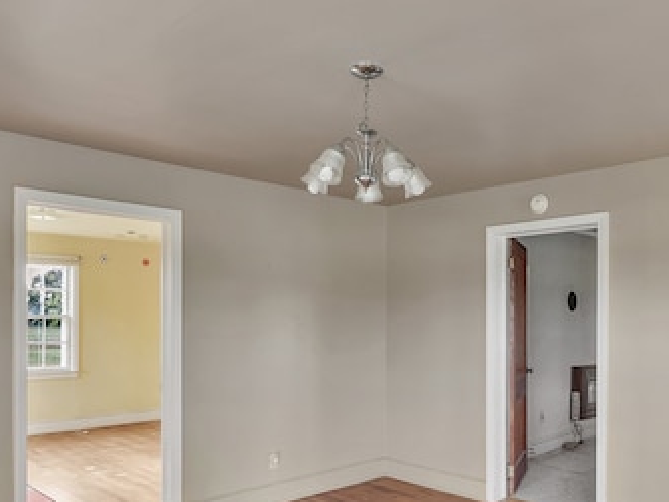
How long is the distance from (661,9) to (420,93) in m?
1.06

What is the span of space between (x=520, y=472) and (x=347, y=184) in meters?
2.95

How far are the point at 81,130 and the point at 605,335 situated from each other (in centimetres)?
352

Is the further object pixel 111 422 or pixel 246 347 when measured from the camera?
pixel 111 422

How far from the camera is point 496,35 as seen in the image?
2.16 metres

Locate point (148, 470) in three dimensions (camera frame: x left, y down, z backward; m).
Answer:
(1.80, 2.17, -5.76)

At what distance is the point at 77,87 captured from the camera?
9.40ft

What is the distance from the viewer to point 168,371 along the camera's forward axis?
4160 millimetres

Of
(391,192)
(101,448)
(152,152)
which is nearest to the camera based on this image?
(152,152)

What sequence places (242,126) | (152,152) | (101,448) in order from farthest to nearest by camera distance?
(101,448), (152,152), (242,126)

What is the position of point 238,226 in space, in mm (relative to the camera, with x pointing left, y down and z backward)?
(702, -162, -4603)

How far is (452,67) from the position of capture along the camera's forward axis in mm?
2437

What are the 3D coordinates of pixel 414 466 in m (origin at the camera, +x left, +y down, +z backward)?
(-0.72, 1.94, -5.03)

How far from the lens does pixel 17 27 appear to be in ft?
7.56

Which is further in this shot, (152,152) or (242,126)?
(152,152)

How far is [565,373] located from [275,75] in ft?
16.8

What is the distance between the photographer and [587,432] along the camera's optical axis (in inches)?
256

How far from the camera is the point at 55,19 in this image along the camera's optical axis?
2.23 metres

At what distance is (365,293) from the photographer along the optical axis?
5.35 metres

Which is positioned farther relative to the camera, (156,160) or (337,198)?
(337,198)

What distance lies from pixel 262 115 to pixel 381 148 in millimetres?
728

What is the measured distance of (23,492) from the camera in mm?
3429

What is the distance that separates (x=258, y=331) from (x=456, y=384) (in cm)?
169
